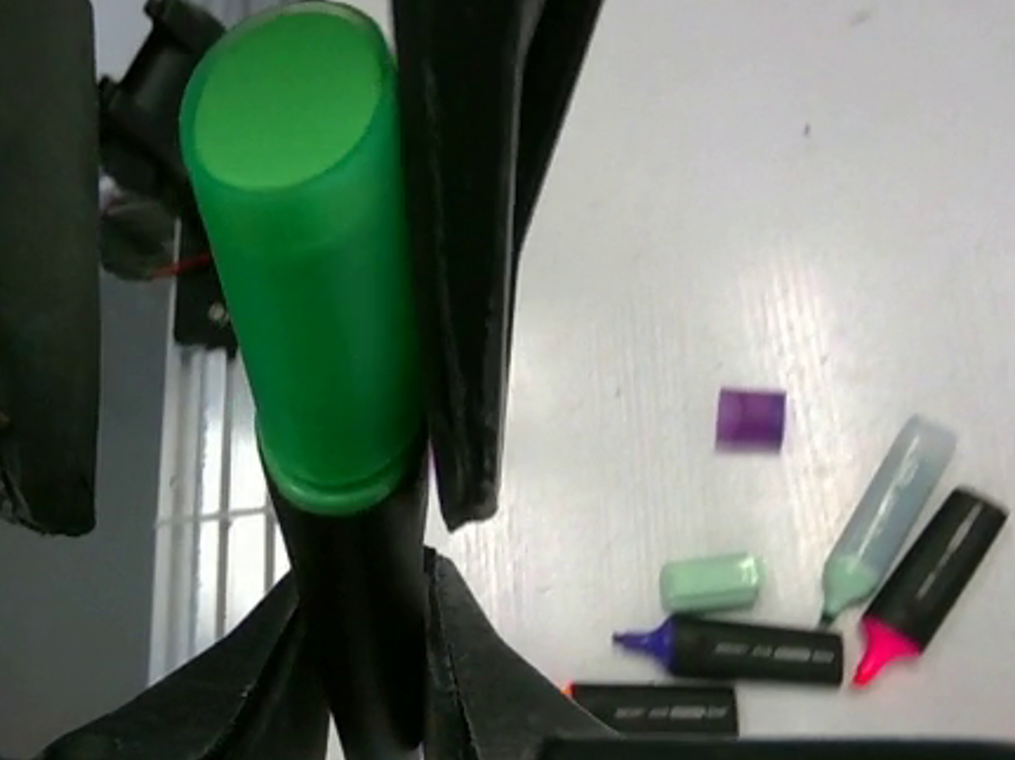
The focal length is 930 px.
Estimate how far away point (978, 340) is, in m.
0.426
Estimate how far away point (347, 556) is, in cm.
9.0
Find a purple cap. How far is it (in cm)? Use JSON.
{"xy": [750, 415], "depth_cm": 43.8}
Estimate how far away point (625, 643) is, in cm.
43.2
